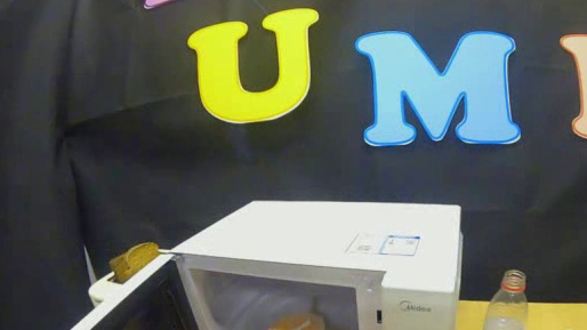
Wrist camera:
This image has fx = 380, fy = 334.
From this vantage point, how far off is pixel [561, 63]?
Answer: 60.7 centimeters
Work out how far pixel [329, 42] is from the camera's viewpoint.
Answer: 79.1 centimeters
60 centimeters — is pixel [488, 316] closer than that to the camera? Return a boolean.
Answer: True
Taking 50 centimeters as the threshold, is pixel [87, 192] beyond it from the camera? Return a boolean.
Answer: True
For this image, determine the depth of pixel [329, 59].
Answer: 79.4 centimeters
